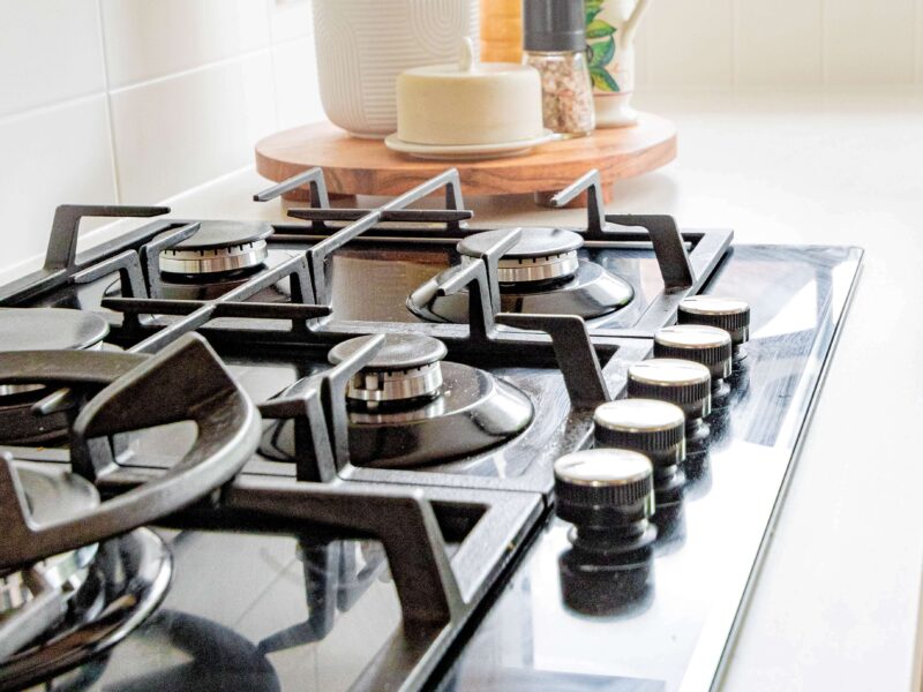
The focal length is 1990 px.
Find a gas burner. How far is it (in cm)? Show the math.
Pixel: (414, 406)
Opposite edges: (267, 429), (530, 401)
Size in the image = √((530 - 267)² + (429 - 401)²) = 264 px
True size ≈ 13.5 cm
Depth = focal length × true size / size in the image = 1990 × 13.5 / 264 = 101.8 cm
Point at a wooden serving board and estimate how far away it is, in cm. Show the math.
Pixel: (474, 175)
Opposite edges: (256, 165), (675, 155)
Size in the image = √((675 - 256)² + (165 - 155)²) = 419 px
True size ≈ 33.3 cm
Depth = focal length × true size / size in the image = 1990 × 33.3 / 419 = 158.2 cm
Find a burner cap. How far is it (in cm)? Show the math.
Pixel: (528, 254)
Opposite edges: (458, 250), (576, 255)
Size in the image = √((576 - 458)² + (255 - 250)²) = 118 px
True size ≈ 7.3 cm
Depth = focal length × true size / size in the image = 1990 × 7.3 / 118 = 123.1 cm
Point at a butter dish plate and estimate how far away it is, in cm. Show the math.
Pixel: (465, 148)
Opposite edges: (388, 148), (554, 136)
Size in the image = √((554 - 388)² + (148 - 136)²) = 166 px
True size ≈ 13.0 cm
Depth = focal length × true size / size in the image = 1990 × 13.0 / 166 = 155.8 cm
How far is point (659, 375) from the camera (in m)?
1.015
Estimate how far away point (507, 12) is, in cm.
182.2
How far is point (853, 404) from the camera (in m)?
1.084
